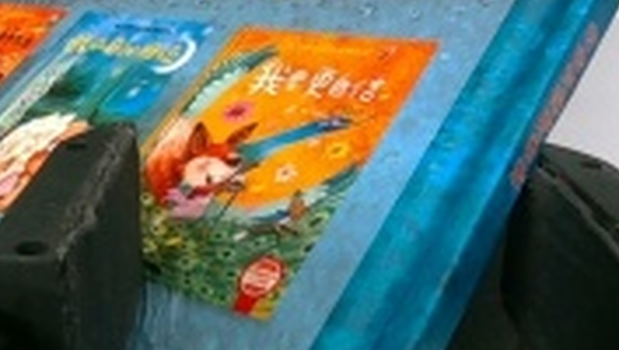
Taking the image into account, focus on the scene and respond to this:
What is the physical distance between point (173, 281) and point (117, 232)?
11 millimetres

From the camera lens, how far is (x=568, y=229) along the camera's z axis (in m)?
0.08

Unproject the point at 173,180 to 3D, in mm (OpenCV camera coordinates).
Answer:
(-19, 1, 102)

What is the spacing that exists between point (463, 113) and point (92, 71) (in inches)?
3.20

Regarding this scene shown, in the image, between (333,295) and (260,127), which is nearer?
(333,295)

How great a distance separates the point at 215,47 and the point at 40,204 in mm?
59

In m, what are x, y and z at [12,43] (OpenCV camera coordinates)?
(-0.068, -0.030, 0.169)

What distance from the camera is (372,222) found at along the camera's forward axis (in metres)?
0.09

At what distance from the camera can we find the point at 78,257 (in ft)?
0.23

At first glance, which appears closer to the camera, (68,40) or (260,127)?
(260,127)

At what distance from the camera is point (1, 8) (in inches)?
7.18

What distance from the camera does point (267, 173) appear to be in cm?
9.6

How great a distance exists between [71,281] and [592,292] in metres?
0.05

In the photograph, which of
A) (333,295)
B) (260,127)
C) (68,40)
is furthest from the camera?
(68,40)

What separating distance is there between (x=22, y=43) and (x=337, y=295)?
11.7 centimetres

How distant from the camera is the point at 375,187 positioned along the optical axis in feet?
0.29

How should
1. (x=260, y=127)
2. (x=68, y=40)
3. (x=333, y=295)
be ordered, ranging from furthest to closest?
(x=68, y=40) → (x=260, y=127) → (x=333, y=295)

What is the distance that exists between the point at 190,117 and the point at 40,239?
0.05 m

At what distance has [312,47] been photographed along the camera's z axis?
0.372 ft

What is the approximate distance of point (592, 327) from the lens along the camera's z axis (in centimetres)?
8.0

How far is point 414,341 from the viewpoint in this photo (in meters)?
0.07

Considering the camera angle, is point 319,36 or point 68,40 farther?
point 68,40

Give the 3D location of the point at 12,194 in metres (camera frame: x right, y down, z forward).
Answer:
(-0.049, 0.003, 0.122)
